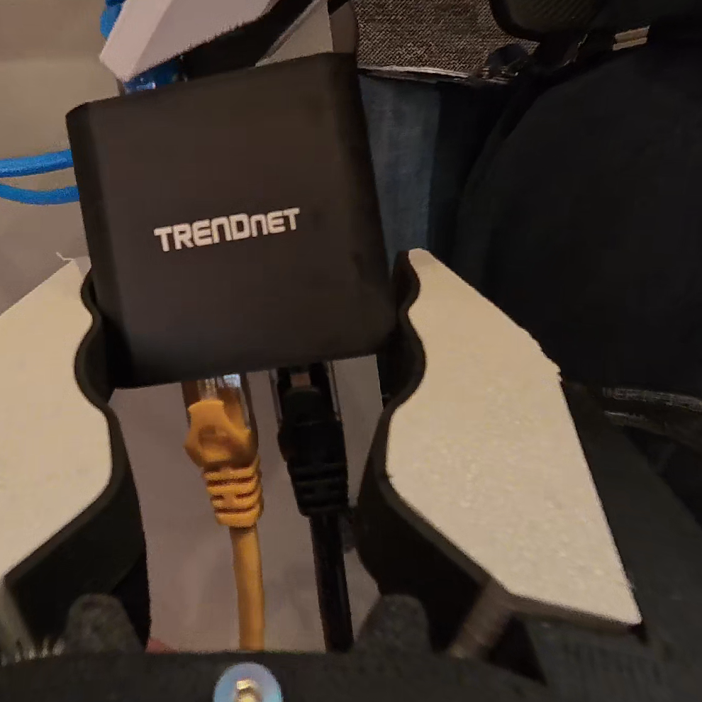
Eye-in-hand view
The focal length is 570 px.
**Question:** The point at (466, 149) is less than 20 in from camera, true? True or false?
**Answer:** true

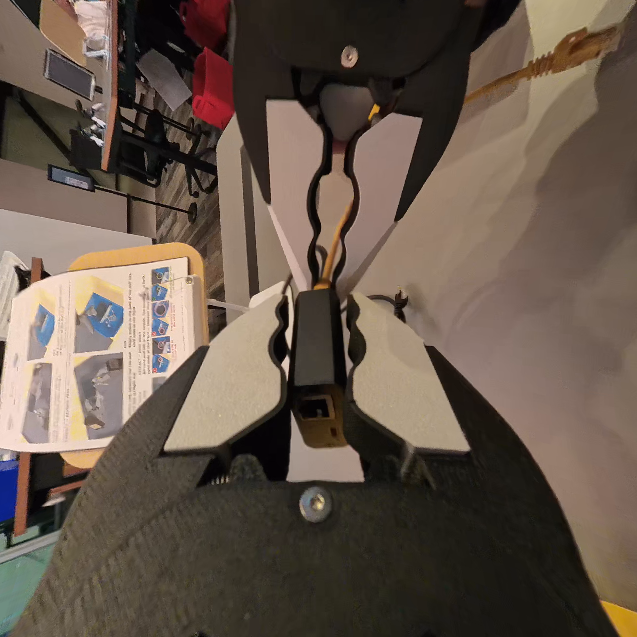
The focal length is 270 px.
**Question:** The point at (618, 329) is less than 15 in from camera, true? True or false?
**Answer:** true

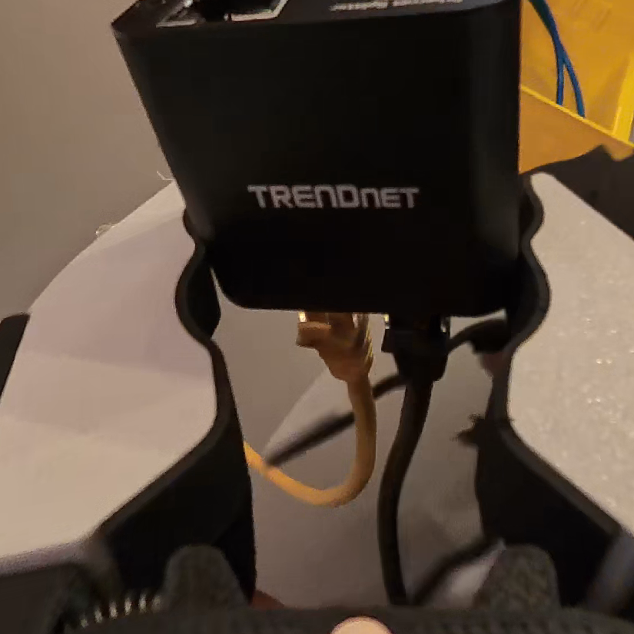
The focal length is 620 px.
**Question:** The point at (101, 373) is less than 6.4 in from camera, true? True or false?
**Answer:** true

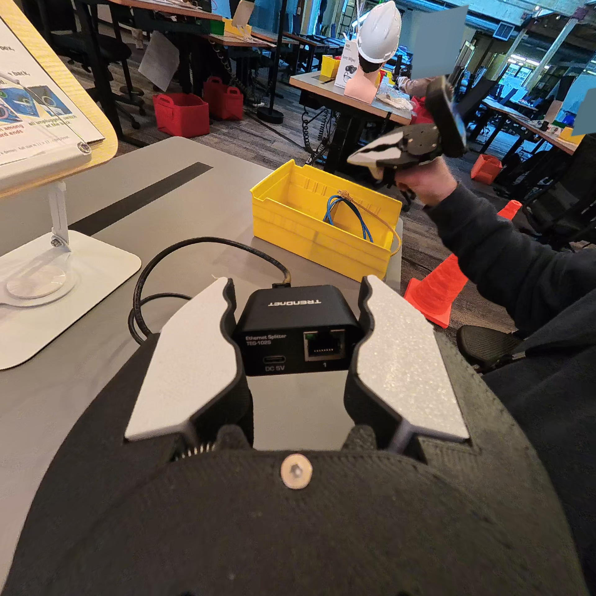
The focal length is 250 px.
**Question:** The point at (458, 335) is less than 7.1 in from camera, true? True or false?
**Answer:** false

